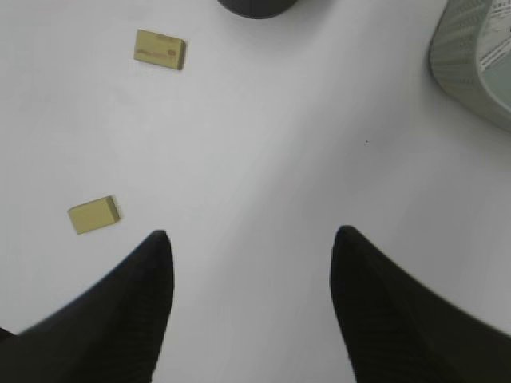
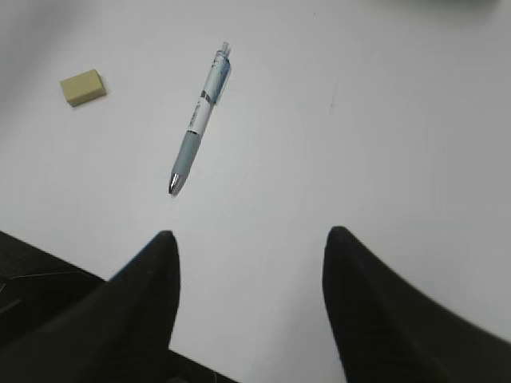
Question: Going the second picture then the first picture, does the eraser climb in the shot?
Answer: no

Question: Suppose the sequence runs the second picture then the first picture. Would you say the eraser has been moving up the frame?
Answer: no

